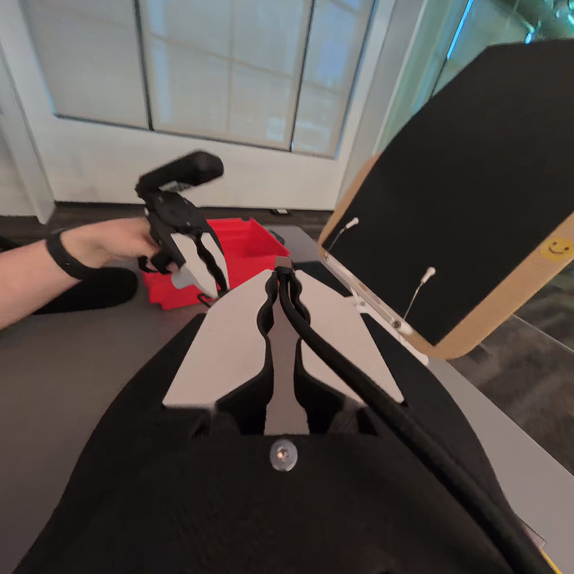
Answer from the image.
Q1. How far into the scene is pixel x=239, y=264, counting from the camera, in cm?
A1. 49.4 cm

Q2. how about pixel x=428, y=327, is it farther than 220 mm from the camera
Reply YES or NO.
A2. YES

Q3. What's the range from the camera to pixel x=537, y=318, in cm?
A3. 219.7 cm

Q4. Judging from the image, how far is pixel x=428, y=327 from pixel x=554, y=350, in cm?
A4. 242.1 cm

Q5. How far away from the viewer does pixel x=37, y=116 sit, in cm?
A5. 195.0 cm

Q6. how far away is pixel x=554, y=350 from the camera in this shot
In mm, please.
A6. 1839 mm

